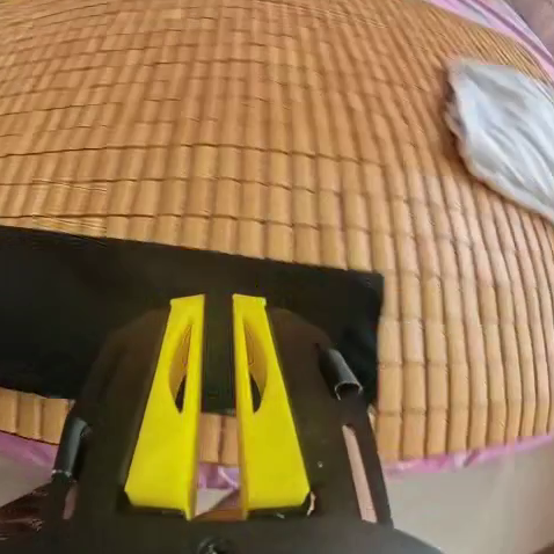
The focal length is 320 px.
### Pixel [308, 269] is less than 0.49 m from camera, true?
yes

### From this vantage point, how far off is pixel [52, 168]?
0.282 m

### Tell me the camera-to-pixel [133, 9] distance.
0.402 m

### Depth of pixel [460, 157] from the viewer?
0.365 m

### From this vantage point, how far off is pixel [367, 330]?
0.271 m

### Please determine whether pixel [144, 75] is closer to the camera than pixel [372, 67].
yes

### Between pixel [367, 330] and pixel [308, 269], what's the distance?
0.073 m

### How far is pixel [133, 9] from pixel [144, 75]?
0.211 m

